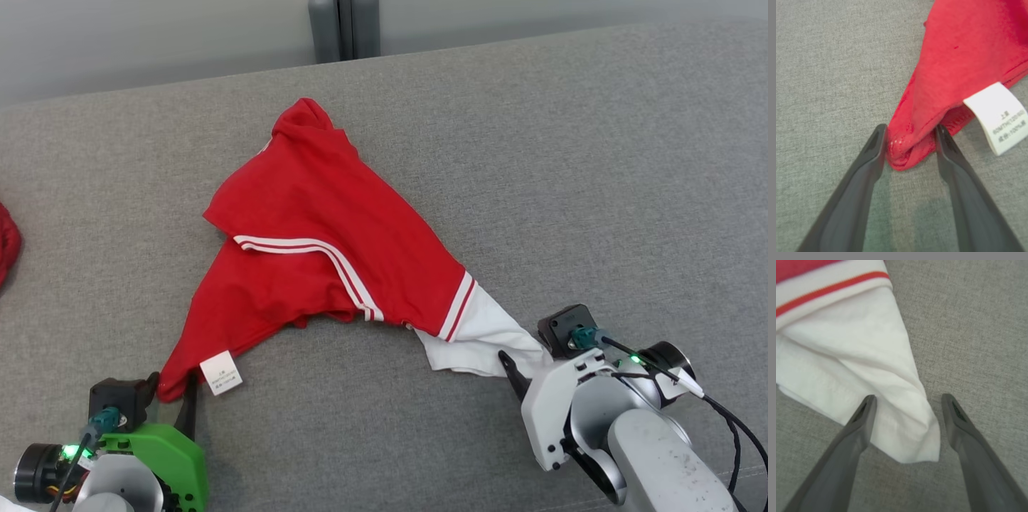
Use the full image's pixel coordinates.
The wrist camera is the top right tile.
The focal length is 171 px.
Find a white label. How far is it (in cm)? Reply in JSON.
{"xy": [999, 117], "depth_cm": 8.1}
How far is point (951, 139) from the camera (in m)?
0.090
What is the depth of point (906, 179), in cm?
9.7
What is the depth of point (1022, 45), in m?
0.110
